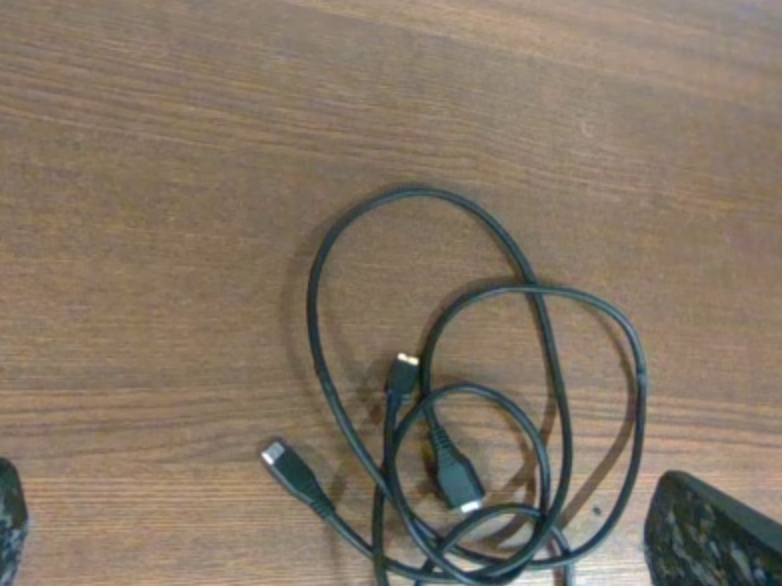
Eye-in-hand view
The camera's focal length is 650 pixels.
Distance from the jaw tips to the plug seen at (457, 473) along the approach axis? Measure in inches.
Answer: About 7.6in along the axis.
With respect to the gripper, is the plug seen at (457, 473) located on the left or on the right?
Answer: Right for the plug seen at (457, 473).
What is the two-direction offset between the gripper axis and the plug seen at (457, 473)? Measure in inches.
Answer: You'd move 2.3in right and 7.0in down.
